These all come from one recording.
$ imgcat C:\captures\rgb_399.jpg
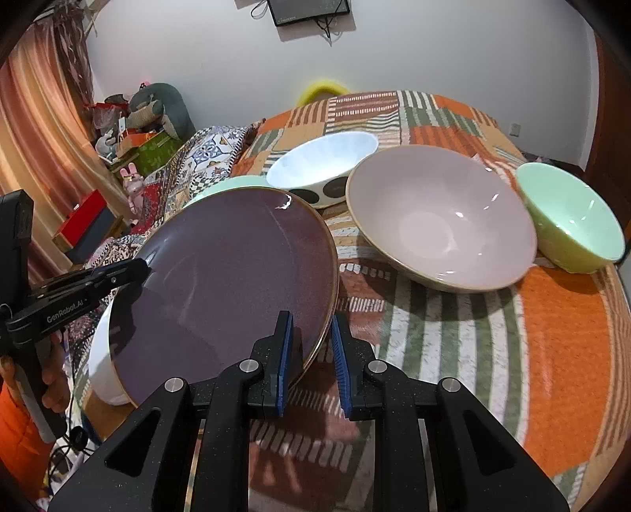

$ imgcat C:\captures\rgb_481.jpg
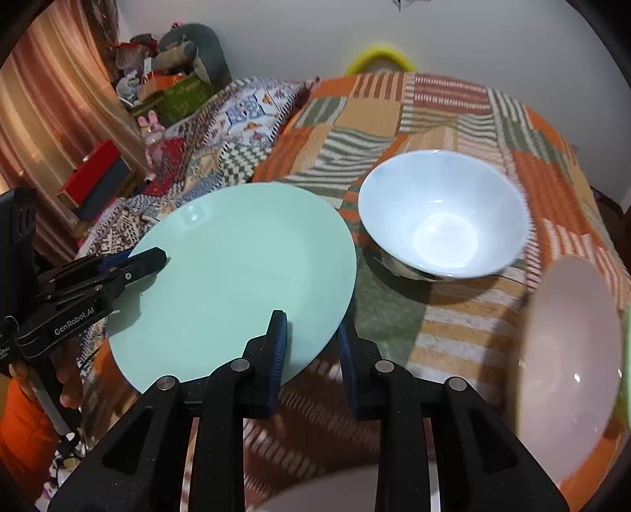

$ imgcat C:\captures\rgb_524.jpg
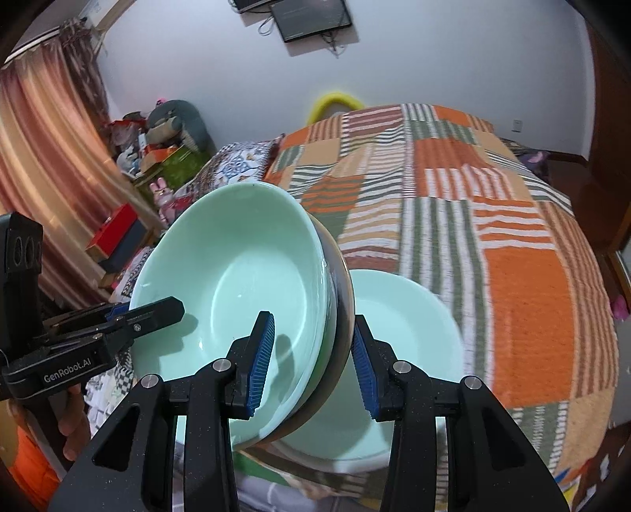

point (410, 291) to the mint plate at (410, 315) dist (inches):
1
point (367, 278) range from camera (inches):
10
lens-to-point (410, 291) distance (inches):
8
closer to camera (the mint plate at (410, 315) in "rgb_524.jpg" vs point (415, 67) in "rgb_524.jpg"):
mint plate at (410, 315) in "rgb_524.jpg"
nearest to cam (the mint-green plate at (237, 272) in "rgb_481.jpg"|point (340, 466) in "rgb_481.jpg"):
point (340, 466) in "rgb_481.jpg"
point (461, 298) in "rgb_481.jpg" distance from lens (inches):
6
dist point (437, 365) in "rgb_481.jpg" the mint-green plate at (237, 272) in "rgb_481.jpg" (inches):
6
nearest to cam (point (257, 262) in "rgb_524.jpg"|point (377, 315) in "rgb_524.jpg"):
point (257, 262) in "rgb_524.jpg"
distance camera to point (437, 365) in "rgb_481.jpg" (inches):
5
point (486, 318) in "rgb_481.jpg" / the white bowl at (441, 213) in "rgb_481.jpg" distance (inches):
4
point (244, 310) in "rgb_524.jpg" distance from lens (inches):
6
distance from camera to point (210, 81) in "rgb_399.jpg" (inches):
44
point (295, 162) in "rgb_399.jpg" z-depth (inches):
13
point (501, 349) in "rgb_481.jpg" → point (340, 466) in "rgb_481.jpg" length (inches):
5
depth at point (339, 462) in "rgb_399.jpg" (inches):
4
